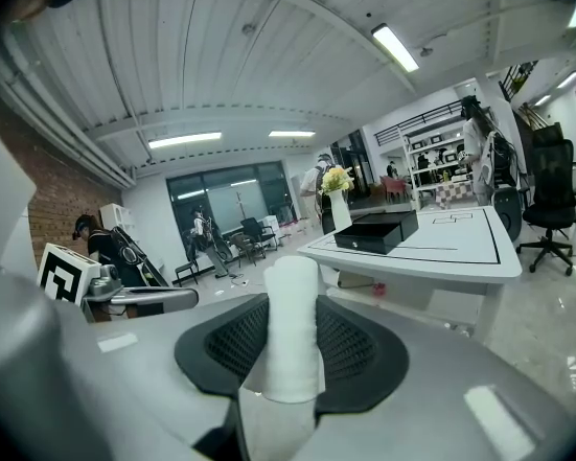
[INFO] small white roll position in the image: [294, 326]
